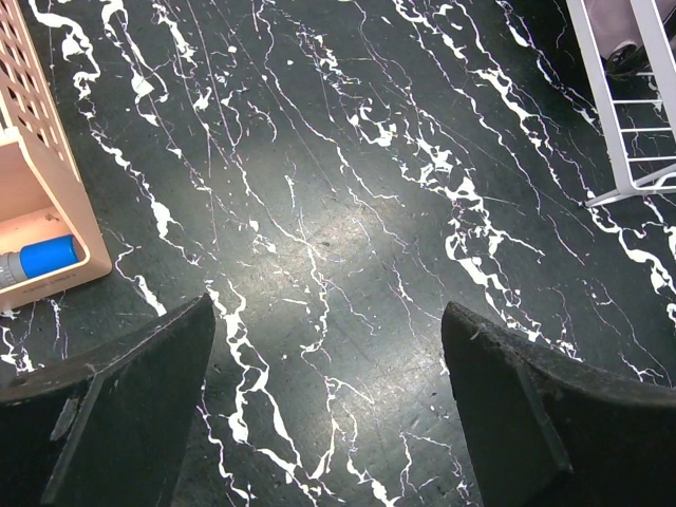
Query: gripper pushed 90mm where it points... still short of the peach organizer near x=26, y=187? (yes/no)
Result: Yes.
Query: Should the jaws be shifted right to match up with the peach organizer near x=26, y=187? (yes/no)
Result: No.
